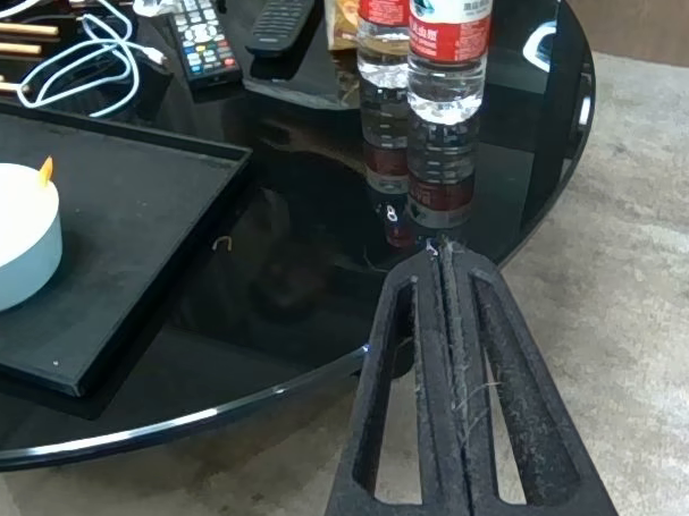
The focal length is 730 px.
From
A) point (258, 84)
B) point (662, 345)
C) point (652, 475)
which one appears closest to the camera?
point (258, 84)

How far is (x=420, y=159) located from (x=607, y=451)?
497 mm

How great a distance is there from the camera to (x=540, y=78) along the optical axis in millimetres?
662

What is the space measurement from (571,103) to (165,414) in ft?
1.39

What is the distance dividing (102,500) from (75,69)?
1.606 ft

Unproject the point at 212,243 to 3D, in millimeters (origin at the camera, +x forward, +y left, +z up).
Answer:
(534, 94, 10)

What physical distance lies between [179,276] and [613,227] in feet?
2.81

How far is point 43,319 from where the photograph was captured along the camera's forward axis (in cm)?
48.0

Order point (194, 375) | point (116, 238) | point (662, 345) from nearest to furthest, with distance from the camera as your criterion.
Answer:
point (194, 375)
point (116, 238)
point (662, 345)

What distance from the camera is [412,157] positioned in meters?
0.59

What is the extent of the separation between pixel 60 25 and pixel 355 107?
1.129ft

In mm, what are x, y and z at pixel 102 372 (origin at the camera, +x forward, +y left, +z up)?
(454, 148, -71)

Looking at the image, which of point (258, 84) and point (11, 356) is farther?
point (258, 84)

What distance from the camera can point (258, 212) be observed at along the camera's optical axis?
55.5 centimetres

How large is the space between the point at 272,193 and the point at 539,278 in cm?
63.0

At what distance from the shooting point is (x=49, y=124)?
636mm

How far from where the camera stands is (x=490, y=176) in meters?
0.57

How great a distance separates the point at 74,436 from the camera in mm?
419

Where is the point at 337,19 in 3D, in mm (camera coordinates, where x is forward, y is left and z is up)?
(714, 5, 227)

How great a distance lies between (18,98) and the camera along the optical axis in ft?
2.23

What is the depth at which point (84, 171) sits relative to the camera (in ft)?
1.93

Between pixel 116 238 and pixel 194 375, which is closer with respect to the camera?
pixel 194 375
